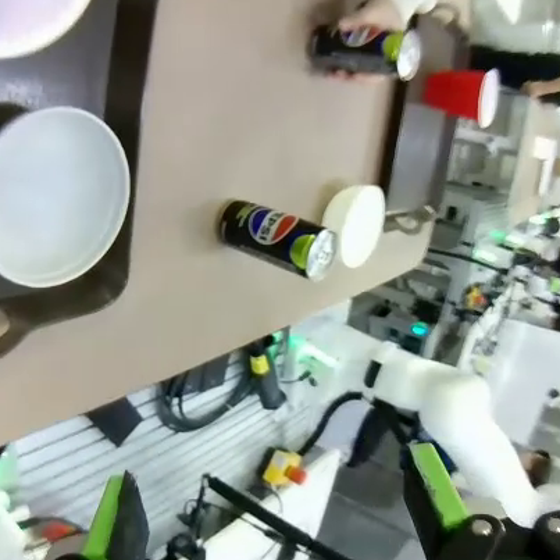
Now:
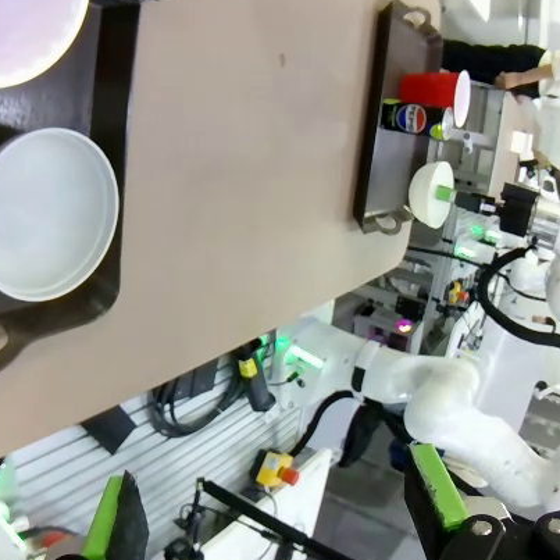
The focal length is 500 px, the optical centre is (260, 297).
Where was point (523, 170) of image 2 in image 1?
[544, 176]
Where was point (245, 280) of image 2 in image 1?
[259, 274]
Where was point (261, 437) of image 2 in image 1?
[270, 434]
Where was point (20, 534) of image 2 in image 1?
[19, 523]
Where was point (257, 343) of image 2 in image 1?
[270, 340]
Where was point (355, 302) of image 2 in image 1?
[371, 302]
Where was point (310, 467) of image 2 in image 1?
[318, 467]
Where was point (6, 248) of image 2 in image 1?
[11, 231]
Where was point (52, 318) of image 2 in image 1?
[56, 306]
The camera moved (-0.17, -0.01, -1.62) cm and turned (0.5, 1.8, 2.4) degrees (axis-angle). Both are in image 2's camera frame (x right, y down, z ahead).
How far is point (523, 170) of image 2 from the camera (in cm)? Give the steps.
In image 1: (544, 176)
Lens distortion: too large to triangulate
Depth by eye ≈ 205.8 cm
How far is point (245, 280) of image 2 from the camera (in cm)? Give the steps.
In image 1: (259, 274)
Lens distortion: small
Without the rotation = (259, 274) rotated by (-0.5, -1.8, -2.4) degrees = (242, 279)
Shift in x = 242 - 245 = -3 px, too small to triangulate
Depth by eye ≈ 59.0 cm
